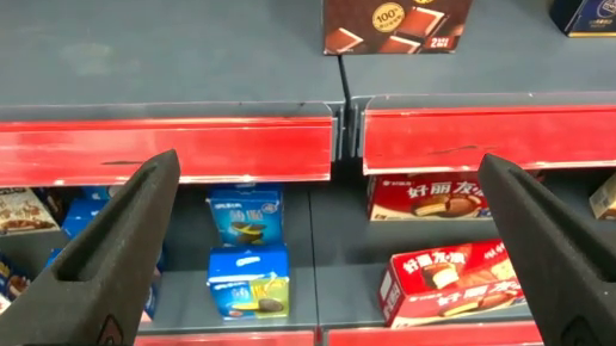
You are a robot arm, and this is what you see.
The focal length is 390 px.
Q1. From the camera, how far is the brown box at (x=394, y=5) (centimeters)? Answer in JSON.
A1. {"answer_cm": 23.8}

Q2. camera to pixel (x=516, y=39) distance pls
Answer in centimeters. Answer in JSON.
A2. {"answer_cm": 27.5}

Q3. How far does pixel (x=122, y=207) lie from the point of view of this shot (centimeters)? Answer in JSON.
A3. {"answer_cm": 9.4}

Q4. Depth check: which is nearer the camera, pixel (x=407, y=218) or pixel (x=97, y=236)? Answer in JSON.
A4. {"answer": "pixel (x=97, y=236)"}

Q5. Kindly provide the distance between pixel (x=331, y=279) and the brown box at (x=394, y=5). Answer in centimeters. Answer in JSON.
A5. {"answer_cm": 43.8}

Q6. Pixel (x=562, y=294) or pixel (x=91, y=0), which one's closer? Answer in JSON.
A6. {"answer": "pixel (x=562, y=294)"}

Q7. Camera-to-pixel (x=331, y=279) range (centimeters)? Answer in JSON.
A7. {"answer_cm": 58.7}

